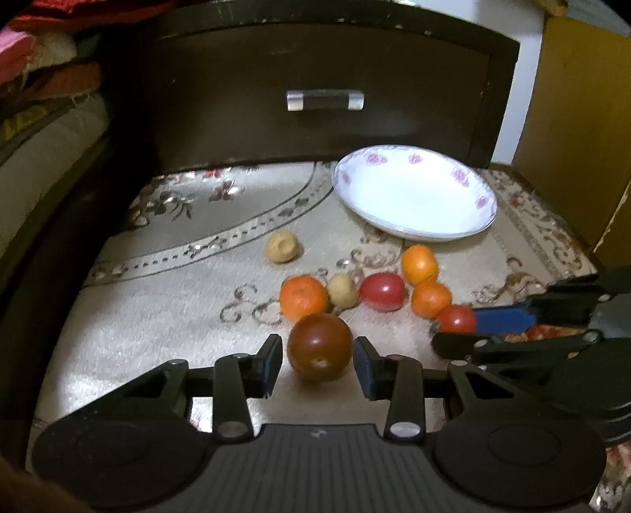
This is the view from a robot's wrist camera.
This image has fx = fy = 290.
### Versus the floral plate located at (415, 193), is the dark red tomato located at (382, 291) closer or farther in camera depth?
[A] farther
[B] closer
[B]

### For the tan fruit located at (340, 287) to reach the floral plate located at (415, 193), which depth direction relative to the camera is needed: farther or closer?
[A] farther
[B] closer
[A]

### Toward the floral plate located at (415, 193) in the image: is the dark red tomato located at (382, 291) moved up or down?
[A] down
[B] up
[B]

